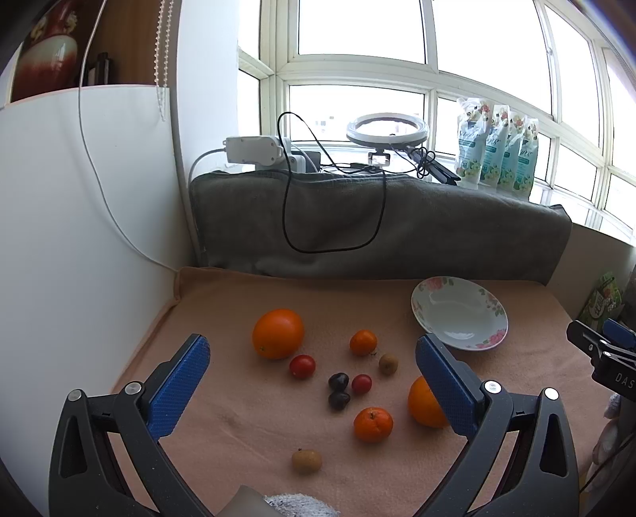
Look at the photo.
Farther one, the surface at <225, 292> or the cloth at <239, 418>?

The surface at <225, 292>.

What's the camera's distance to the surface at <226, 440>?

20.4cm.

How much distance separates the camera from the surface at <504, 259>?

39.4cm.

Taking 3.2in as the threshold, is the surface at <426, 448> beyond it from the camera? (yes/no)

Yes.

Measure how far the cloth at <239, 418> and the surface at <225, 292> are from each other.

24.4cm.

